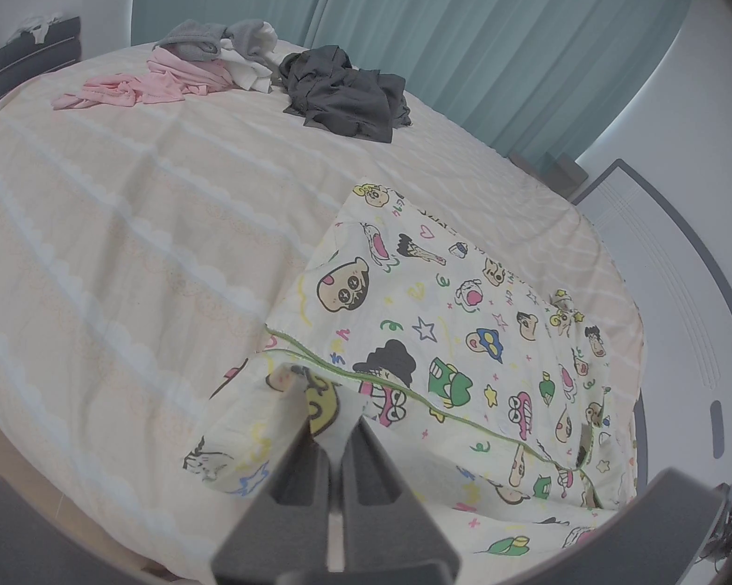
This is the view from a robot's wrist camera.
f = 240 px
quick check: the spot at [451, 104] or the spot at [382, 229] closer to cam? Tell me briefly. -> That would be the spot at [382, 229].
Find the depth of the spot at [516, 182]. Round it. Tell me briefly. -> Depth: 80 cm.
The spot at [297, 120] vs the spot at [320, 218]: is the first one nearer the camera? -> No
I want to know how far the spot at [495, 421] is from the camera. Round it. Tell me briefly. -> It's 19 cm away.
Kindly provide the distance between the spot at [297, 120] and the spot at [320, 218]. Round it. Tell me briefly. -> ~26 cm
